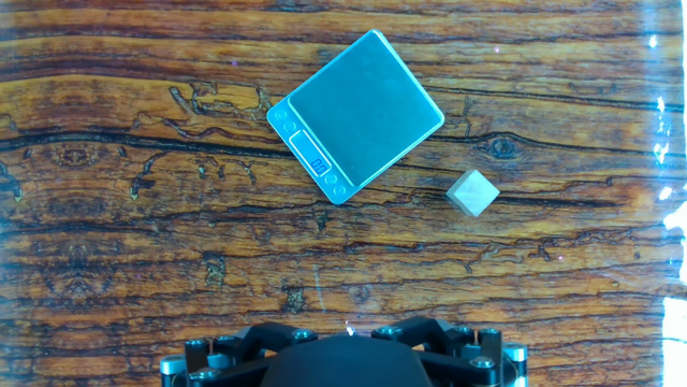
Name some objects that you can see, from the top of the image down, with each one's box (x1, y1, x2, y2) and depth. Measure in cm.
1. silver digital scale: [267, 30, 444, 204]; 42.8 cm
2. wooden cube: [447, 170, 500, 216]; 41.4 cm

